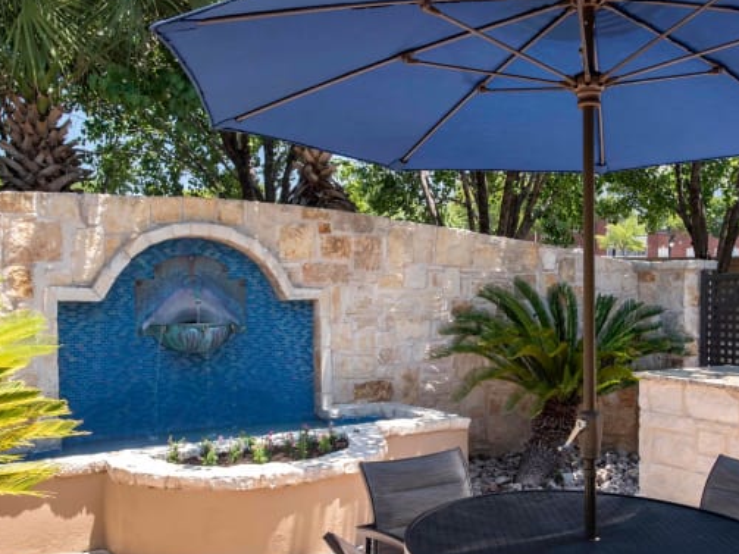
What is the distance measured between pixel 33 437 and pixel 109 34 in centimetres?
374

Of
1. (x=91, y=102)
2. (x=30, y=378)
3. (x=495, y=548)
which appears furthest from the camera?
(x=91, y=102)

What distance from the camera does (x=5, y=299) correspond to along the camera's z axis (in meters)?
5.52

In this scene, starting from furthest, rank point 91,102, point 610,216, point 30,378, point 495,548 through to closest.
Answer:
point 610,216, point 91,102, point 30,378, point 495,548

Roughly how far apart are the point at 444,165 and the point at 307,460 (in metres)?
2.10

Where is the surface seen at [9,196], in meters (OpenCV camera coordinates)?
(-2.42, -0.53, 5.60)

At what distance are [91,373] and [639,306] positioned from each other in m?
4.60

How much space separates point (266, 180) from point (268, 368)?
484 centimetres

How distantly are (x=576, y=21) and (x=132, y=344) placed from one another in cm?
412

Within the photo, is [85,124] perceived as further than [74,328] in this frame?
Yes

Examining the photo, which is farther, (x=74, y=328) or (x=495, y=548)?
(x=74, y=328)

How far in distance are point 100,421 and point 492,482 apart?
10.3 feet

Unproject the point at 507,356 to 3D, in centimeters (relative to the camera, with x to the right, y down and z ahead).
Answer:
(120, 69, 675)

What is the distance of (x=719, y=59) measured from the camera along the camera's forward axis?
3336 millimetres

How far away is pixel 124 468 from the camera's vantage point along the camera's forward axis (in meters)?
4.86

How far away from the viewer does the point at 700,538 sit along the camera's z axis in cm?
274

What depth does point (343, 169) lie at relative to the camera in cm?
1359

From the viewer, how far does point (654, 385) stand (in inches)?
216

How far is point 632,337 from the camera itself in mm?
6529

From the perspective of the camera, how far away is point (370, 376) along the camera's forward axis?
691 cm

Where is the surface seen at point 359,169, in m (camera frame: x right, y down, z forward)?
(-0.15, -1.75, 13.36)

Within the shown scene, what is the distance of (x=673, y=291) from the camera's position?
22.9 feet

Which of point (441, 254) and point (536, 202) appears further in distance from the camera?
point (536, 202)
